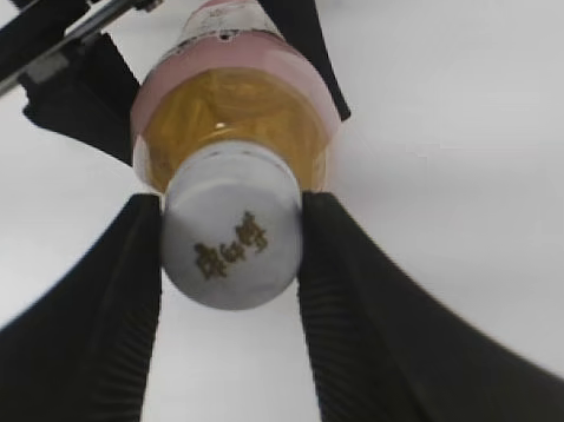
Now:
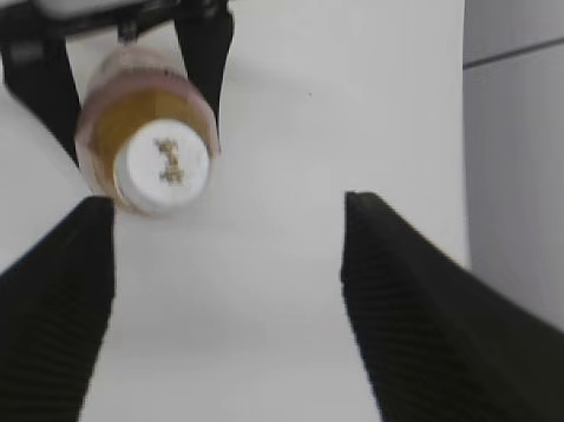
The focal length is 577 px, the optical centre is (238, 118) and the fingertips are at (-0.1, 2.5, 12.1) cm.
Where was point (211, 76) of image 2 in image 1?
[296, 11]
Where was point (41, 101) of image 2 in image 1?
[86, 125]
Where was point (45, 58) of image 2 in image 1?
[73, 67]
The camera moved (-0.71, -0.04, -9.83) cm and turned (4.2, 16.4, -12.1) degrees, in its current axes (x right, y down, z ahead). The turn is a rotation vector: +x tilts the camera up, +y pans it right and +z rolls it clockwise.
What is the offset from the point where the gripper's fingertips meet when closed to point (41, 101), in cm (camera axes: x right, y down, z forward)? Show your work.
In image 1: (86, 125)
Lens distortion: small
Corrected for the turn = (86, 125) rotated by (-4.2, -16.4, 12.1) degrees = (-113, 116)
Shift in x = -113 - 41 = -154 px
Pixels from centre = -113 - 238 = -351 px
Depth = (focal length * move right - pixels from centre * move ahead) / shift = (577 * (-0.71) - (-351) * (-9.83)) / (-154) = (-409.67 - 3450.33) / (-154) = -3860 / (-154) = 25.1 cm
Right of the camera = (x - centre x) * depth / focal length = (41 - 238) * 25.1 / 577 = -8.6 cm
Down from the camera = (y - centre y) * depth / focal length = (101 - 118) * 25.1 / 577 = -0.7 cm
From the fingertips = (right, down, depth) - fingertips = (-8.6, -0.7, 25.1) - (-0.1, 2.5, 12.1) = (-8.5, -3.2, 13.0) cm
Would closing now pinch that exact spot? no
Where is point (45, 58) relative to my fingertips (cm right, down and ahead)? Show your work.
In image 1: (73, 67)
Lens distortion: small
Corrected for the turn = (73, 67) rotated by (-4.2, -16.4, 12.1) degrees = (-112, 49)
Shift in x = -112 - 45 = -157 px
Pixels from centre = -112 - 238 = -350 px
Depth = (focal length * move right - pixels from centre * move ahead) / shift = (577 * (-0.71) - (-350) * (-9.83)) / (-157) = (-409.67 - 3440.5) / (-157) = -3850.17 / (-157) = 24.5 cm
Right of the camera = (x - centre x) * depth / focal length = (45 - 238) * 24.5 / 577 = -8.2 cm
Down from the camera = (y - centre y) * depth / focal length = (58 - 118) * 24.5 / 577 = -2.5 cm
From the fingertips = (right, down, depth) - fingertips = (-8.2, -2.5, 24.5) - (-0.1, 2.5, 12.1) = (-8.1, -5.0, 12.4) cm
Would closing now pinch that exact spot? no
